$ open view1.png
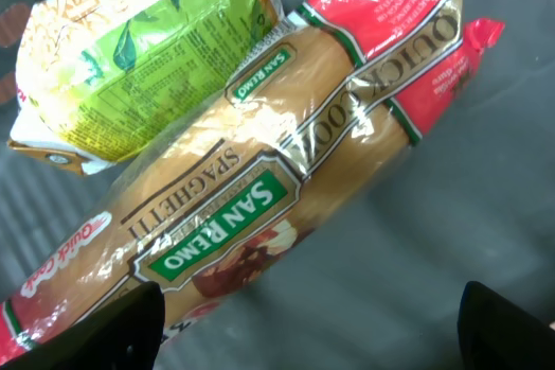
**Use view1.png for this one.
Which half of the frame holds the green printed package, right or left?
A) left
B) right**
A

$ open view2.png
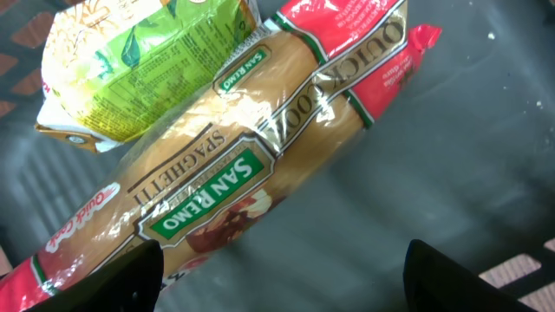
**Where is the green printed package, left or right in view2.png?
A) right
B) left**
B

